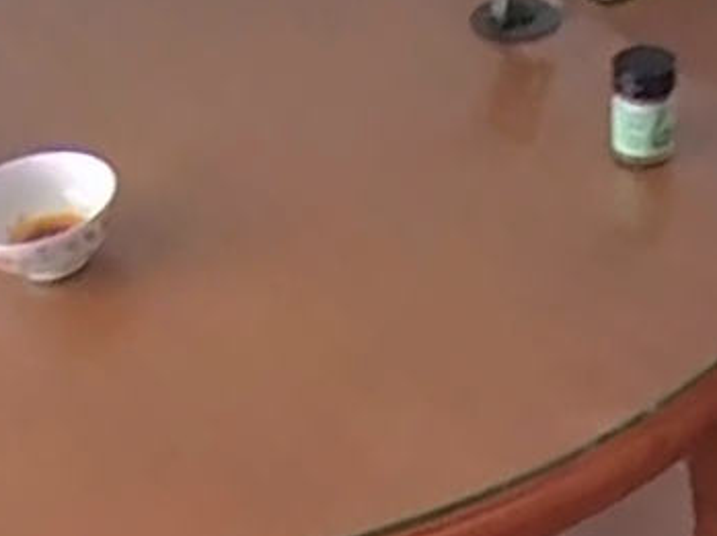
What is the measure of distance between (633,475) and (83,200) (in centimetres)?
44.8

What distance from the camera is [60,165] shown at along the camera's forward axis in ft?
3.224

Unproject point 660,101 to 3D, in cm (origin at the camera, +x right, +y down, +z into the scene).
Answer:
(21.9, -12.1, 94.1)

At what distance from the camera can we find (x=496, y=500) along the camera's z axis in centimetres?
80.0

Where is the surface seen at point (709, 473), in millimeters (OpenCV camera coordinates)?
(326, 191, 1188)

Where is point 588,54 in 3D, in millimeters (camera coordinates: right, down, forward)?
(216, -201, 1226)

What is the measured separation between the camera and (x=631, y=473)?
0.810 m

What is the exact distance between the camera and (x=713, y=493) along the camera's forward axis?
1195 millimetres

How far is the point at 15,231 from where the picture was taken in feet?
3.230

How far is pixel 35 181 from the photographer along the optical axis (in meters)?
0.983

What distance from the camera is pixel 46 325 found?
1011 millimetres

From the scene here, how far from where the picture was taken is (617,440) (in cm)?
80.2

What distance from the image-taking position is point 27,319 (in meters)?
1.010

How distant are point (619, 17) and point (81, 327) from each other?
23.07 inches
